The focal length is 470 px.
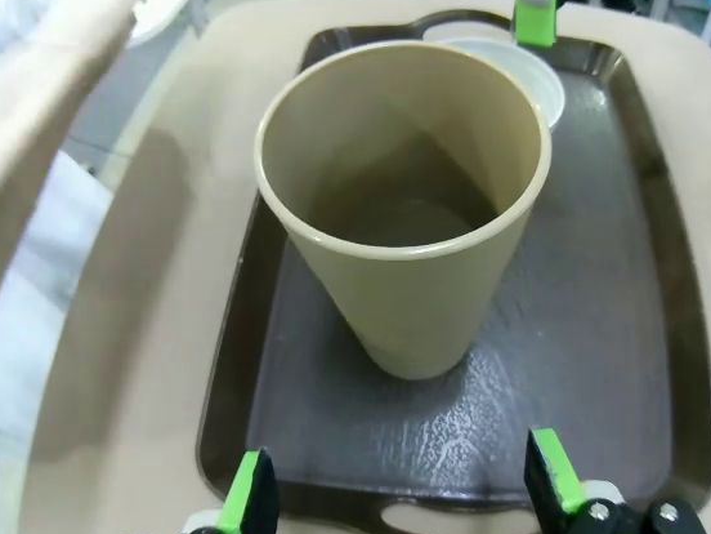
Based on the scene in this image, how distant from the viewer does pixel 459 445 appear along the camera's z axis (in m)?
0.234

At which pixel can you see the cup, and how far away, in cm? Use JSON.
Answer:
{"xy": [407, 217], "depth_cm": 22.5}

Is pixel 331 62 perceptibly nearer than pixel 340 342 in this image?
Yes

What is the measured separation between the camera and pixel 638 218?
288 millimetres

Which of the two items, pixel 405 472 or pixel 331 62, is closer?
pixel 331 62

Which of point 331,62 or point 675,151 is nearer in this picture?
point 331,62

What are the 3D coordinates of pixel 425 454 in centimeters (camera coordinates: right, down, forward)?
(3.7, 10.0, 23.5)

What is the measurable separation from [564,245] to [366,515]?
0.671 ft

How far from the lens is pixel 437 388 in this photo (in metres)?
0.252

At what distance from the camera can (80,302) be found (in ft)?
1.040

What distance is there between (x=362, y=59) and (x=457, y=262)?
0.269ft

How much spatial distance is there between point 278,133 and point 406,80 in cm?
5.3

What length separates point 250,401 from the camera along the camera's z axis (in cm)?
25.9

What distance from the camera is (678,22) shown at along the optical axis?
5.888 ft

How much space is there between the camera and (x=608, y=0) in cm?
154.0

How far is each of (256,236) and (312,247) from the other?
179 millimetres

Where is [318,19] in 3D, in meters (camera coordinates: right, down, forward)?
(-0.040, -0.265, 0.454)

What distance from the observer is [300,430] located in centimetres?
25.0
